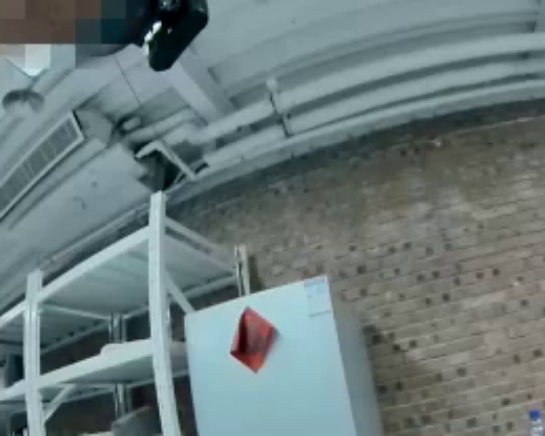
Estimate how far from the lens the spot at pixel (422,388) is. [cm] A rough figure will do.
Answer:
110 cm
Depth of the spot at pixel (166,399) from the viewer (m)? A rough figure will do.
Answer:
0.91 m
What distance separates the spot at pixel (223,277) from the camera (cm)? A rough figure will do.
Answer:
169 cm
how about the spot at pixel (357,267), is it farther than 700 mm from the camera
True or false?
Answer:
true
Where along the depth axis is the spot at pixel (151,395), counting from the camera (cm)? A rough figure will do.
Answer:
169 cm
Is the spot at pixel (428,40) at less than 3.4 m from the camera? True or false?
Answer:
true
